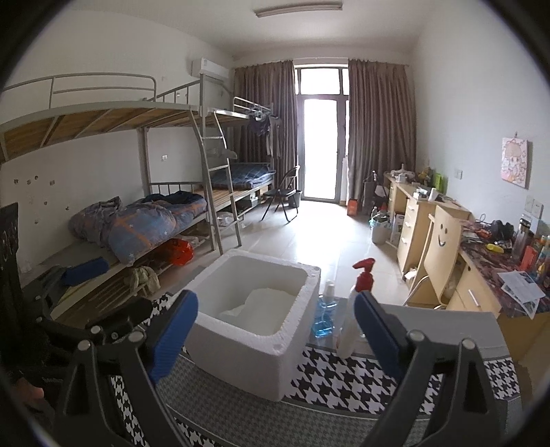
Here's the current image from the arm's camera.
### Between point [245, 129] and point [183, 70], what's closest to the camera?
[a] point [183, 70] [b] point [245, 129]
a

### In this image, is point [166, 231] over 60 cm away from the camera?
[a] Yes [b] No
a

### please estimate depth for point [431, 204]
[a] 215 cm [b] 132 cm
b

